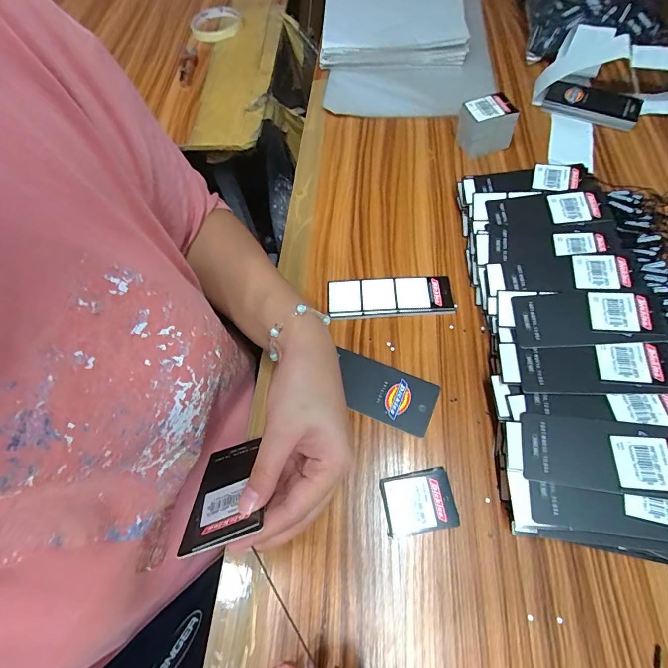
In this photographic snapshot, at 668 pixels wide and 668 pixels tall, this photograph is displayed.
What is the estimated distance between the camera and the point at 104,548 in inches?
7.95

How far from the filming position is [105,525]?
0.20 metres

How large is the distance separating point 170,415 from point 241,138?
1.341 ft

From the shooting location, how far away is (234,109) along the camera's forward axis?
53.6 centimetres

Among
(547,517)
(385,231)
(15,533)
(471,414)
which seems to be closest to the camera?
(15,533)

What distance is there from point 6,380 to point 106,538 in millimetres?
104

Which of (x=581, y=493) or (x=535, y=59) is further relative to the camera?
(x=535, y=59)

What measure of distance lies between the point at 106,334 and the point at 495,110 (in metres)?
0.44

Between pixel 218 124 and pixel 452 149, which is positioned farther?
pixel 218 124

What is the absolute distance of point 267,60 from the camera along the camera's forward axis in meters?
0.58

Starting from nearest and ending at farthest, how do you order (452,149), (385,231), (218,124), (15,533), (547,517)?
(15,533) → (547,517) → (385,231) → (452,149) → (218,124)

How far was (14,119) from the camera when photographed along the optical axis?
153 millimetres

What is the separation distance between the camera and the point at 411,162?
45.8 centimetres

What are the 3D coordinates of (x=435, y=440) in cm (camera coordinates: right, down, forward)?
(8.3, 8.7, 30.6)

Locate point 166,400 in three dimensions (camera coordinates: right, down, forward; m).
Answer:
(-0.099, 0.039, 0.221)

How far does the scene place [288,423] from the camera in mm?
225

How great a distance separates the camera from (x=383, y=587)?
26.2 centimetres

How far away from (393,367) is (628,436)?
0.17 metres

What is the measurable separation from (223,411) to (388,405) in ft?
0.50

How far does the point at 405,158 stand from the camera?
0.46 meters

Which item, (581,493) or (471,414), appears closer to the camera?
(581,493)

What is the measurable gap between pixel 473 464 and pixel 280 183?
0.56 m

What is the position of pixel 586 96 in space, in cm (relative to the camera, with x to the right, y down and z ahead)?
(33.1, -31.1, 49.1)
